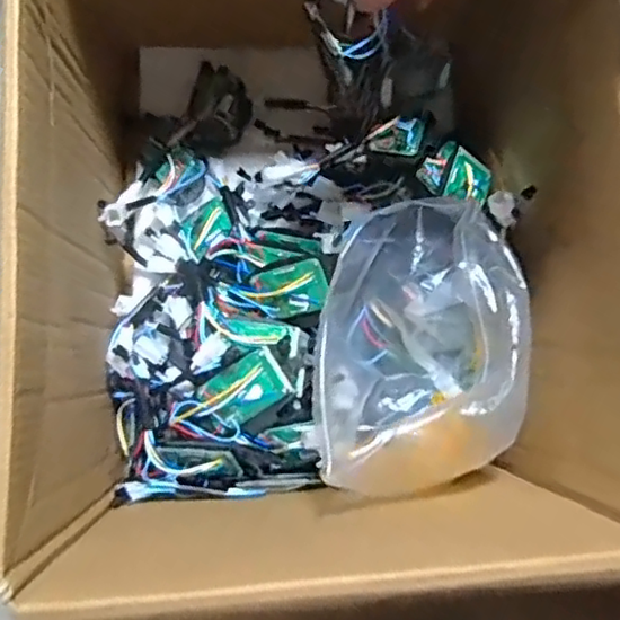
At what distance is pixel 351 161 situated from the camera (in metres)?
0.743

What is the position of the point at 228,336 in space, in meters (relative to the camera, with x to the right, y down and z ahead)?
(-0.080, 0.024, 0.706)

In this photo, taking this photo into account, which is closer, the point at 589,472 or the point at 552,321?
the point at 589,472

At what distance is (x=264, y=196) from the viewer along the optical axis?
768 mm

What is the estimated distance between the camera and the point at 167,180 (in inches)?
30.16

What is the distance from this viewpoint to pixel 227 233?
74.7 centimetres

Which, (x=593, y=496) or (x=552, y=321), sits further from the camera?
(x=552, y=321)

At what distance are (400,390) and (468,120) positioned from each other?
29.6cm

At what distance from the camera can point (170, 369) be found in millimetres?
738

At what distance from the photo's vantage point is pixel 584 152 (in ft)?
1.890

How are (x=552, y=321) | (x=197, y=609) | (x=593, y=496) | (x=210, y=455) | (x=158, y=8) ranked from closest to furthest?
(x=197, y=609) < (x=593, y=496) < (x=552, y=321) < (x=210, y=455) < (x=158, y=8)

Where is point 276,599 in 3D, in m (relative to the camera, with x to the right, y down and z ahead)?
(-0.019, 0.164, 0.435)

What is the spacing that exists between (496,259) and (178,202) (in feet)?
1.116

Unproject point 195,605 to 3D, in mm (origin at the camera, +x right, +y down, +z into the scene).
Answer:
(-65, 165, 428)

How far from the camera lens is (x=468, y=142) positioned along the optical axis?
2.520 feet

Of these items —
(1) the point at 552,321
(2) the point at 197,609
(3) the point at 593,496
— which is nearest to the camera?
(2) the point at 197,609

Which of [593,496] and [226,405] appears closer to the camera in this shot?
[593,496]

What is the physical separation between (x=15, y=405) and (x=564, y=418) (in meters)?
0.416

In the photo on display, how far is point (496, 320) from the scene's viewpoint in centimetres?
62.4

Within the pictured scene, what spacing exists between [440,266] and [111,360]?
12.79 inches

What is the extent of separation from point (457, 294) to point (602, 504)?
0.666 feet

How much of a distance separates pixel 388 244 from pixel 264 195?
0.152 metres

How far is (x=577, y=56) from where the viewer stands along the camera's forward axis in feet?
1.844
